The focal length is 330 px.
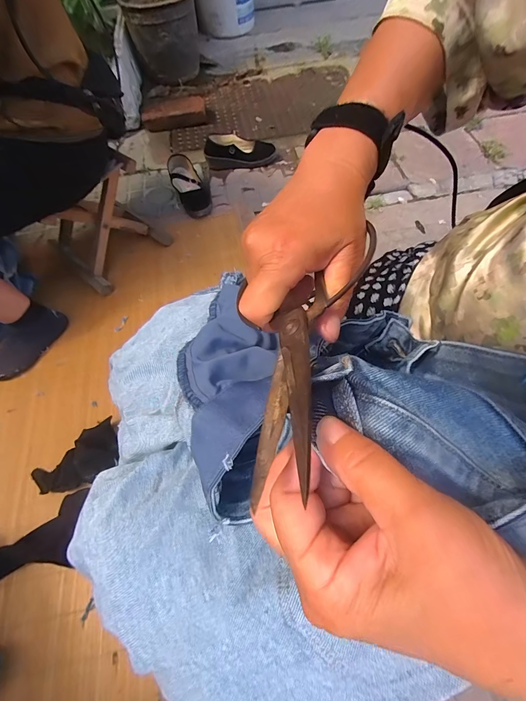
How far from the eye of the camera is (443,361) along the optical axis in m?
0.250

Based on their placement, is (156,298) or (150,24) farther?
(150,24)

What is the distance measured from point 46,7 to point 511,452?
786 mm

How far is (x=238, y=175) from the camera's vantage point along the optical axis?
3.449 feet

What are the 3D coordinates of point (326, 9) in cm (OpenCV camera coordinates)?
(34.1, -182.8, 164.5)

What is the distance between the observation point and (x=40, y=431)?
0.707 metres

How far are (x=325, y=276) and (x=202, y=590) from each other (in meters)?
0.204

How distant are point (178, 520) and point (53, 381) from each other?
68.3cm

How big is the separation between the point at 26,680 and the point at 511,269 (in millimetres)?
827

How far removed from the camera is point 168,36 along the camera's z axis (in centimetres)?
119.1

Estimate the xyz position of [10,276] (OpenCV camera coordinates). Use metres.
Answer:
(-0.680, -0.206, 0.893)

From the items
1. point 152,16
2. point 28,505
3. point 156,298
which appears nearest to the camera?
point 28,505

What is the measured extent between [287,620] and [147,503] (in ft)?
0.383

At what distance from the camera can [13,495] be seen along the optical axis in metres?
0.654

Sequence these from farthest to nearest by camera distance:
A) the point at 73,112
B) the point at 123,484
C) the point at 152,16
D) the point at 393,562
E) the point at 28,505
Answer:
the point at 152,16 → the point at 28,505 → the point at 73,112 → the point at 123,484 → the point at 393,562

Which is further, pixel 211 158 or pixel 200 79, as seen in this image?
pixel 200 79

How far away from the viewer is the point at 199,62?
1384mm

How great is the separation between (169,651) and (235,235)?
86.7 centimetres

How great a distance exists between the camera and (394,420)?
151 mm

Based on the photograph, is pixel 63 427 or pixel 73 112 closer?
pixel 73 112

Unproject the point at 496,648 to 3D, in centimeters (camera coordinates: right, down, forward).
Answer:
(7.4, 9.3, 10.6)

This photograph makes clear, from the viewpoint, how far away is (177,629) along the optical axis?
202 mm

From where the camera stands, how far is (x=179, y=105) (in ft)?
3.899
